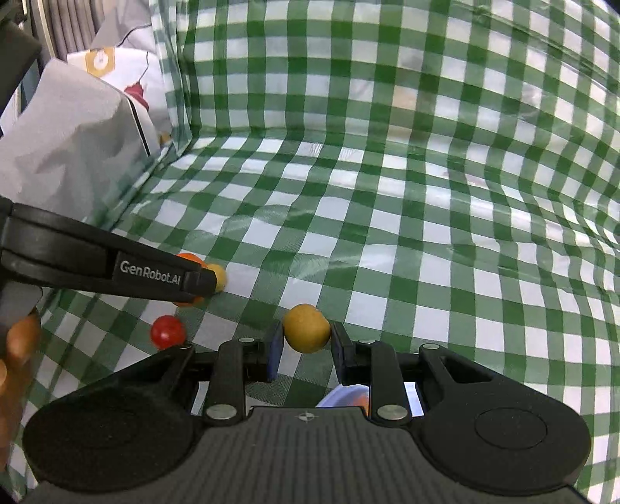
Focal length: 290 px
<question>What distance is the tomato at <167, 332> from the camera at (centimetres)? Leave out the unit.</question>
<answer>20.4</answer>
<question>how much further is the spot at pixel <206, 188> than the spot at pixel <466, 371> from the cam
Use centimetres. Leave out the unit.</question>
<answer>26.7</answer>
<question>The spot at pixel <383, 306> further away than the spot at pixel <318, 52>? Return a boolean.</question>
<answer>False</answer>
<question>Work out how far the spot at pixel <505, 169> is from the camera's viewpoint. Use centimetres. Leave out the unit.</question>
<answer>33.2</answer>
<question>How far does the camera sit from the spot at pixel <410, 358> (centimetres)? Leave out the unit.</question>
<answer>8.7</answer>
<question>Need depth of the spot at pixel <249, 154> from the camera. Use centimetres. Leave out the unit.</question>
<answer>38.4</answer>
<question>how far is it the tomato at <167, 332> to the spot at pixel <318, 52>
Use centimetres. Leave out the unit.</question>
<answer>36.7</answer>
